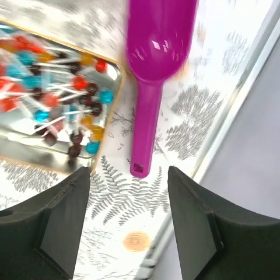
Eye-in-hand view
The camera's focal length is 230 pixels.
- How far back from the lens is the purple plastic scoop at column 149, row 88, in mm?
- 215mm
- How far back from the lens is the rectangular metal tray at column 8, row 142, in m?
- 0.251m
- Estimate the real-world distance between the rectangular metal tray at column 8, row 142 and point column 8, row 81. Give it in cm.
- 7.2cm
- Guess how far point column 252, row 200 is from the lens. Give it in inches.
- 9.8in
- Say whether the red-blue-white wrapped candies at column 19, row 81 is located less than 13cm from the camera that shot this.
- no
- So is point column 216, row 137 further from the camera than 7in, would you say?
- yes
